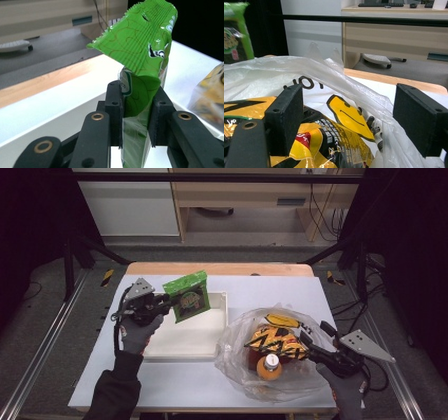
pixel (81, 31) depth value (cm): 208.0
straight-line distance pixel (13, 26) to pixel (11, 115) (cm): 110.5
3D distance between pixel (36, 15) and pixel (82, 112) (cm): 123.8
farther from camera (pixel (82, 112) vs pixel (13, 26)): pixel (13, 26)
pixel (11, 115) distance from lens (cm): 32.3
